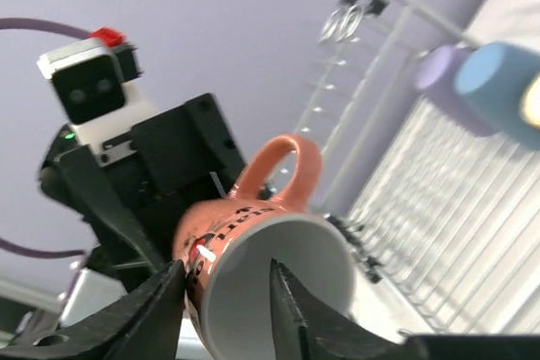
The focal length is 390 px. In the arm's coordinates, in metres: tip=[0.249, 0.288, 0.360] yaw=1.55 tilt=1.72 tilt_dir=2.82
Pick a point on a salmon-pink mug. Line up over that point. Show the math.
Salmon-pink mug: pixel (228, 238)
Where the gripper would land: right of the image
Error right in the image ≈ 0.015 m (measured parallel to the ground, though from here the point appears left of the landing spot)
Error up in the image ≈ -0.004 m
Image right, in the arm's axes = (cos(yaw), sin(yaw)) = (cos(1.55), sin(1.55)) = (0.021, 1.000)
Image up, in the arm's axes = (-sin(yaw), cos(yaw)) = (-1.000, 0.021)
Move = error right × image right + error up × image up = 0.015 × (0.021, 1.000) + (-0.004) × (-1.000, 0.021) = (0.004, 0.015) m
Goal = tip + move = (0.249, 0.288) + (0.004, 0.015) = (0.253, 0.303) m
Length of the move = √(0.004² + 0.015²) = 0.016 m
Already lined up (within 0.02 m)? 0.016 < 0.02, so yes
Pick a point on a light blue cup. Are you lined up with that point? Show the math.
Light blue cup: pixel (493, 78)
Where the gripper would land: right of the image
Error right in the image ≈ 0.129 m (measured parallel to the ground, though from here the point appears left of the landing spot)
Error up in the image ≈ 0.241 m
Image right, in the arm's axes = (cos(yaw), sin(yaw)) = (cos(1.55), sin(1.55)) = (0.021, 1.000)
Image up, in the arm's axes = (-sin(yaw), cos(yaw)) = (-1.000, 0.021)
Move = error right × image right + error up × image up = 0.129 × (0.021, 1.000) + 0.241 × (-1.000, 0.021) = (-0.238, 0.134) m
Goal = tip + move = (0.249, 0.288) + (-0.238, 0.134) = (0.011, 0.422) m
Length of the move = √((-0.238)² + 0.134²) = 0.273 m
Lined up (within 0.02 m)? 0.273 ≥ 0.02, so no
